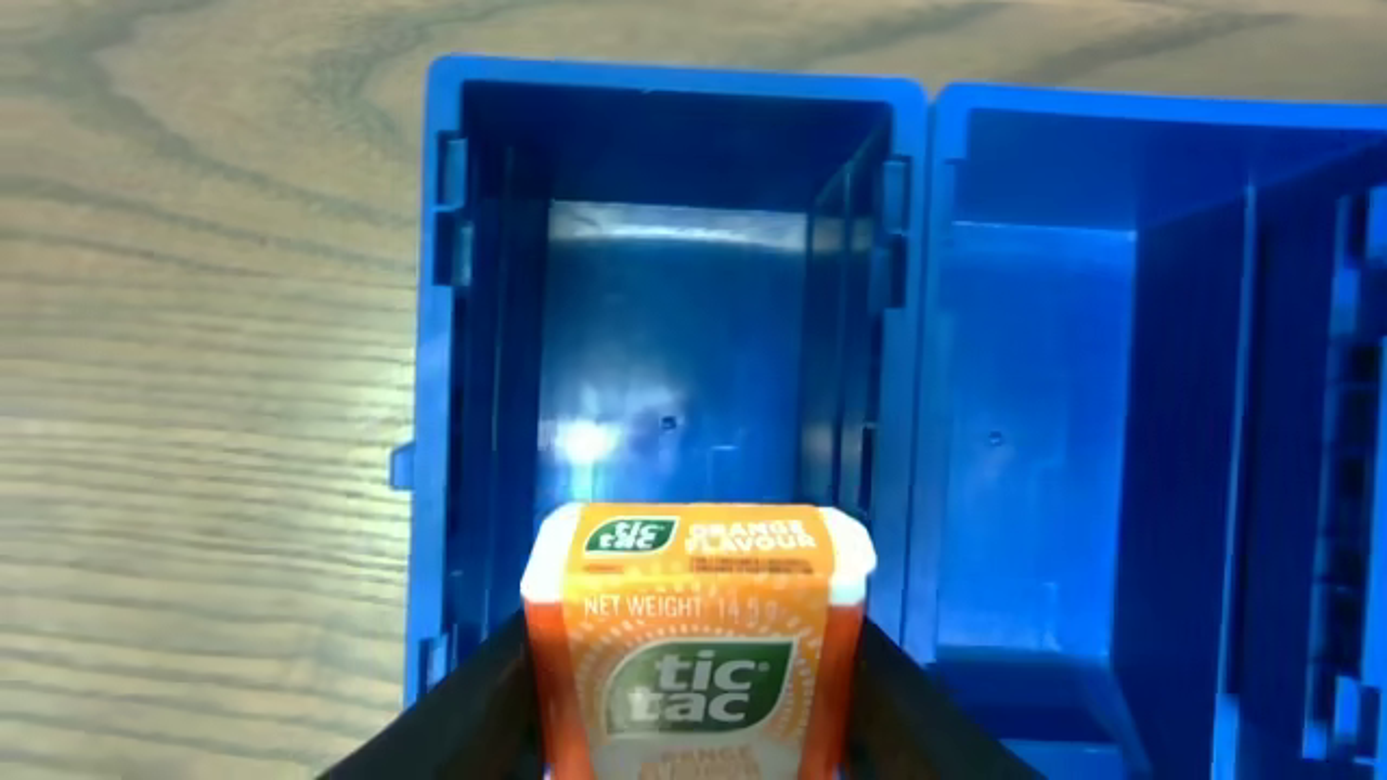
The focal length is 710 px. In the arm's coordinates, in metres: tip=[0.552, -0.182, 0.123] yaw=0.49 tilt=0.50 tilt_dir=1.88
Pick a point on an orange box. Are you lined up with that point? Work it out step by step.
Orange box: at (698, 568)
Going straight down, the gripper lands at: (680, 651)
Offset right in the picture ≈ 0.001 m
Offset up in the picture ≈ 0.015 m
Picture right, in the arm's axes = (cos(yaw), sin(yaw)) = (cos(0.49), sin(0.49)) = (0.882, 0.471)
Picture up, in the arm's axes = (-sin(yaw), cos(yaw)) = (-0.471, 0.882)
Move = offset right · picture right + offset up · picture up = 0.001 · (0.882, 0.471) + 0.015 · (-0.471, 0.882) = (-0.006, 0.014) m
Target = tip + move = (0.552, -0.182) + (-0.006, 0.014) = (0.546, -0.168) m
Length of the move = √((-0.006)² + 0.014²) = 0.015 m
Lined up (within 0.02 m)? 0.015 < 0.02, so yes
